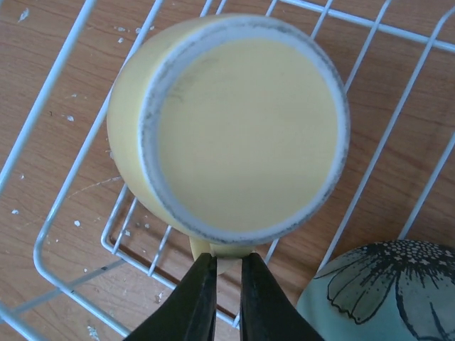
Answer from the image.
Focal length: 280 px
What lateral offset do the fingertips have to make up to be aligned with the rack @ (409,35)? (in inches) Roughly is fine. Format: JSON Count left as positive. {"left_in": -4}
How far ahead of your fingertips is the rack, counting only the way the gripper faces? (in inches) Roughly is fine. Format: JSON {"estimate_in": 5}
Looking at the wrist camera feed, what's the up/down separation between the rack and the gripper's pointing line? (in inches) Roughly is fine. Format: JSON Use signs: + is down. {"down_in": -3}
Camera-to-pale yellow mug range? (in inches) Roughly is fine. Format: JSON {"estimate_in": 3}
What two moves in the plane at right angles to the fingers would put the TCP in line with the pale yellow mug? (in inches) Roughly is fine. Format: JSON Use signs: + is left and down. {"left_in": 0, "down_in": -2}
